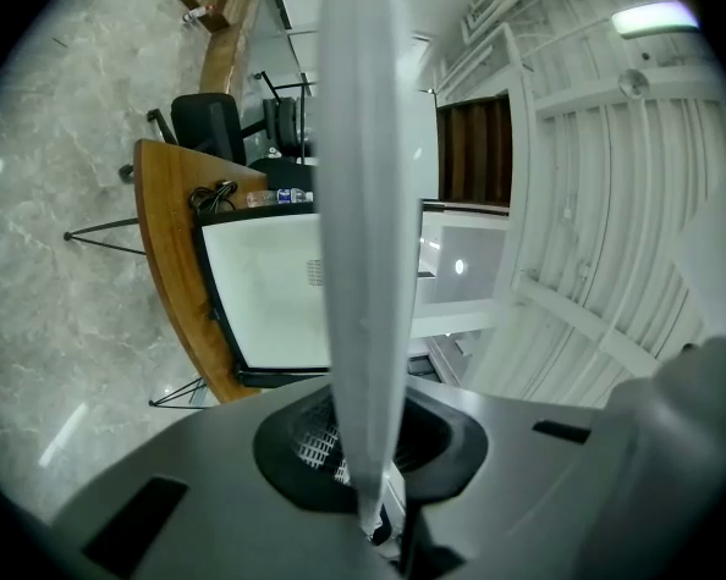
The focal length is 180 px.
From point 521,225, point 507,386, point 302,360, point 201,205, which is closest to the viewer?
point 201,205

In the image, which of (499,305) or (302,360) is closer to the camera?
(302,360)

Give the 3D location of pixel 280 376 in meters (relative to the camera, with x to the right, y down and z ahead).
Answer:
(-0.216, 0.229, 0.436)

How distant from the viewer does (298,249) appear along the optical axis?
20.66 inches

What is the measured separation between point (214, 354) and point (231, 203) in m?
0.40

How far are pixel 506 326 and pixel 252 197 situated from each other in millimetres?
2365

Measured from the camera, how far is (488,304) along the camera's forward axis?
1688mm

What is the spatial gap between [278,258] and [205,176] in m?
0.30

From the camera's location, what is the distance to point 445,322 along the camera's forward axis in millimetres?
1571

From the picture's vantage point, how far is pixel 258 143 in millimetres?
1252

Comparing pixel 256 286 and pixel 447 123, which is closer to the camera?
pixel 256 286

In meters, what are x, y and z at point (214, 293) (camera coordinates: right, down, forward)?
(-0.329, 0.009, 0.345)

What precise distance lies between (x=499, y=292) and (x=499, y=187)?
1.08 metres

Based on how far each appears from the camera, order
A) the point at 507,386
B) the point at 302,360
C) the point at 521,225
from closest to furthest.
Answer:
the point at 302,360, the point at 521,225, the point at 507,386

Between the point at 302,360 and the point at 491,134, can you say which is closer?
the point at 302,360

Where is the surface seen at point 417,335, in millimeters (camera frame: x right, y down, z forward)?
(485, 405, 1584)

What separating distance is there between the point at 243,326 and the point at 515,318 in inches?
90.41

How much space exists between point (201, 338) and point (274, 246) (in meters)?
0.32

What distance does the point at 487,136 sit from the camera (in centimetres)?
141.1

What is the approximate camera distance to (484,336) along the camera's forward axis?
6.197ft

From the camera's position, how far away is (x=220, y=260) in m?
0.34

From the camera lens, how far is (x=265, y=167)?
88.7 cm

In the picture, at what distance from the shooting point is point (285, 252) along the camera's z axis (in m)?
0.52
